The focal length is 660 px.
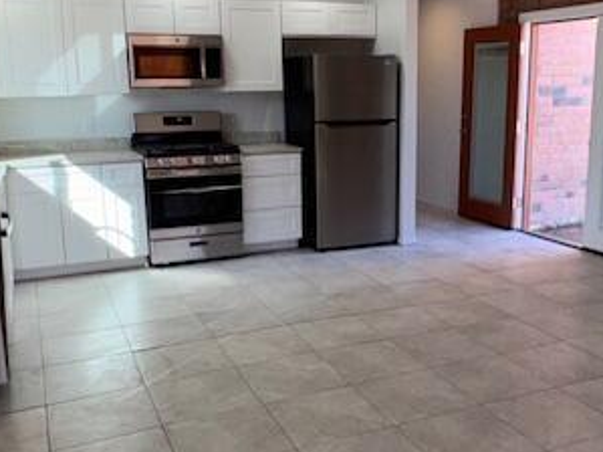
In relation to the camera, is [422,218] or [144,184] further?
[422,218]

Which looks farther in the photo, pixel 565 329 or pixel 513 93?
pixel 513 93

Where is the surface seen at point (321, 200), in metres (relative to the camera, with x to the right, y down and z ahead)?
(0.18, -0.21, 5.48)

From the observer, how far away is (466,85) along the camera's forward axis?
6.46m

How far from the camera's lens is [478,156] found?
6468 millimetres

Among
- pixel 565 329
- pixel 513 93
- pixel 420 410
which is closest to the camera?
pixel 420 410

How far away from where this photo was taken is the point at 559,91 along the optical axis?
5.94 metres

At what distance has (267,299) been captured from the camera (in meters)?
4.45

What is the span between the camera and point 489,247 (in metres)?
5.60

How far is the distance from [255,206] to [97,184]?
3.97ft

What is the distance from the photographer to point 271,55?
220 inches

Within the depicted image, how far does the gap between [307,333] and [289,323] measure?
0.20 metres

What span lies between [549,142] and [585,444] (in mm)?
4003

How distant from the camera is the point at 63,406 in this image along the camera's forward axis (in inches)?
122

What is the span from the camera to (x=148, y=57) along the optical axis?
5.21 m

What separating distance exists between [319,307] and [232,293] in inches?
26.7

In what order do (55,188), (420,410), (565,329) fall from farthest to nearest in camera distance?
1. (55,188)
2. (565,329)
3. (420,410)

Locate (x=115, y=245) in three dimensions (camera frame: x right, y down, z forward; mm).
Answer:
(-1384, 140, 5149)

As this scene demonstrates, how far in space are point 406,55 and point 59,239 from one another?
310 cm

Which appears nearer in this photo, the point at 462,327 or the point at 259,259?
the point at 462,327

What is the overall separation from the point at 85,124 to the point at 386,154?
8.13 feet

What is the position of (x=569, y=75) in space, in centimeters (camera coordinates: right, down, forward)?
(253, -142, 597)

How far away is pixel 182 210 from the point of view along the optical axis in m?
5.23
